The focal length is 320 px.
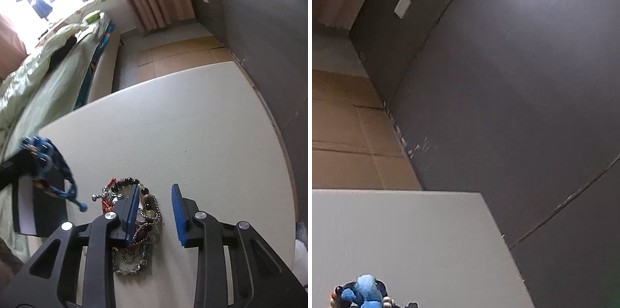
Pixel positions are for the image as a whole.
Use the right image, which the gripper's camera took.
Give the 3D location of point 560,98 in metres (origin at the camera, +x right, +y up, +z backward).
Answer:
(0.222, 0.135, -0.714)

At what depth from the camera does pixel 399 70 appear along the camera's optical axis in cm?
121.5

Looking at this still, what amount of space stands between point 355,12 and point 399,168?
96.3 centimetres

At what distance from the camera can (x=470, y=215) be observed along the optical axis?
1.120ft

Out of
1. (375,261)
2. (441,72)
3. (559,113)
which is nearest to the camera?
(375,261)

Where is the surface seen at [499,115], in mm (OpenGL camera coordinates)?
(90, 103, -841)

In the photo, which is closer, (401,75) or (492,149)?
(492,149)

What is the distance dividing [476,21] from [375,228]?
83.3cm

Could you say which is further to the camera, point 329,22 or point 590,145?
point 329,22

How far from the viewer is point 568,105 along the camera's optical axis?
2.288 feet

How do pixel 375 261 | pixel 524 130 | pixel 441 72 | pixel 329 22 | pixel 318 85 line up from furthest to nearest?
1. pixel 329 22
2. pixel 318 85
3. pixel 441 72
4. pixel 524 130
5. pixel 375 261

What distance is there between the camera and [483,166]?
862 millimetres

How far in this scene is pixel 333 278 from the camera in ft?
0.654

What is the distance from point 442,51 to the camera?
1030 mm

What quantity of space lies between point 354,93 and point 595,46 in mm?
930

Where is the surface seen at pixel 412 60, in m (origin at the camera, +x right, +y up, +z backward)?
(-0.183, 0.355, -1.156)

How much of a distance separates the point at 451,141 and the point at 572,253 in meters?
0.485

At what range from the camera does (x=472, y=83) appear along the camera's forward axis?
923mm

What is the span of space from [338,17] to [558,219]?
1420 millimetres

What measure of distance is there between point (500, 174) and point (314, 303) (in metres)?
0.669

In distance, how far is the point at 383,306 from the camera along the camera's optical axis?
10.3 centimetres

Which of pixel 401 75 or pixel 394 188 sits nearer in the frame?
pixel 394 188

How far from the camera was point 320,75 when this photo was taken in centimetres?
118.9
